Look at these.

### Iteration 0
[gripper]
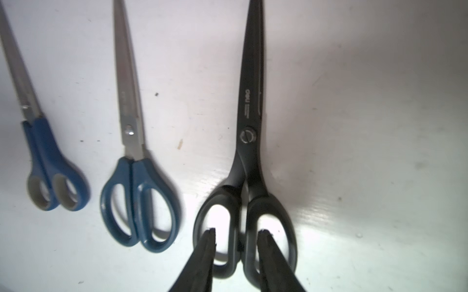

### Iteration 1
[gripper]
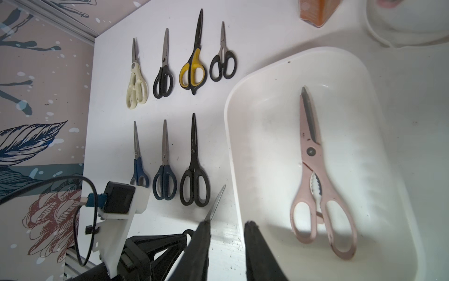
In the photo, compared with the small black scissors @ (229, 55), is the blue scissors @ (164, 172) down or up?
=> down
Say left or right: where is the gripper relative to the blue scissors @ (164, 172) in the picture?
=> right
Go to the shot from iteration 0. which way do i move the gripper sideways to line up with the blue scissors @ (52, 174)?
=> left
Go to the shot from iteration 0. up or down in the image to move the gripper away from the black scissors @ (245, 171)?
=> down
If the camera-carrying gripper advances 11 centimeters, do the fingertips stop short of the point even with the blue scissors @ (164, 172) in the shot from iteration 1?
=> yes
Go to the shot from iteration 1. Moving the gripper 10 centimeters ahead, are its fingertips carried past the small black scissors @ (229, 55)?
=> no
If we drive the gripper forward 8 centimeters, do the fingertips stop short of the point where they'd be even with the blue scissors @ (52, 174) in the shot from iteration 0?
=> no
